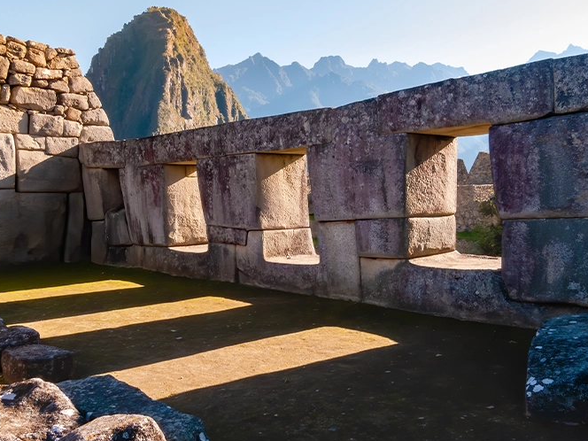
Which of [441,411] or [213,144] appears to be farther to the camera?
[213,144]

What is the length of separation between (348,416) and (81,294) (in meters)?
4.67

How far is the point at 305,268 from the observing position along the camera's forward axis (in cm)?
642

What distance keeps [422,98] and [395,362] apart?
2.33 meters

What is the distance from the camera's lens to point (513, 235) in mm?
4748

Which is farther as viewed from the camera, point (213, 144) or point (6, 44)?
point (6, 44)

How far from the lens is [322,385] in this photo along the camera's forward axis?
141 inches

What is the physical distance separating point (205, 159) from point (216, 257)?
120 centimetres

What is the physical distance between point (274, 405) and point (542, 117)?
113 inches

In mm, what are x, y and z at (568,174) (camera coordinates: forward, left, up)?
(4419, -1942, 323)

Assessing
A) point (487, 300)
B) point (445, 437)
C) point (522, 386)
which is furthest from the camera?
point (487, 300)

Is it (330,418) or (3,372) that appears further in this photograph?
(3,372)

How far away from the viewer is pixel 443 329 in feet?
15.5

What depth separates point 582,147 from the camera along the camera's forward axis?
4.33 metres

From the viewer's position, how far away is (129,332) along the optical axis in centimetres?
513

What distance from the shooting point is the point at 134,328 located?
525cm

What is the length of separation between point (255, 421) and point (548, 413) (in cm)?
140

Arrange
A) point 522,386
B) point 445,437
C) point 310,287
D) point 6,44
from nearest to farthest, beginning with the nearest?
point 445,437 → point 522,386 → point 310,287 → point 6,44

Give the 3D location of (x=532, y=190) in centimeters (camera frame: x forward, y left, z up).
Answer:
(461, -177, 22)

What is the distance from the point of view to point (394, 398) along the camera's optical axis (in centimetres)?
332

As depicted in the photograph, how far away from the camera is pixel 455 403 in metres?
3.21

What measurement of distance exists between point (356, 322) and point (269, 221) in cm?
215

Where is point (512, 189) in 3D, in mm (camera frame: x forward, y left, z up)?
(4741, -1662, 233)
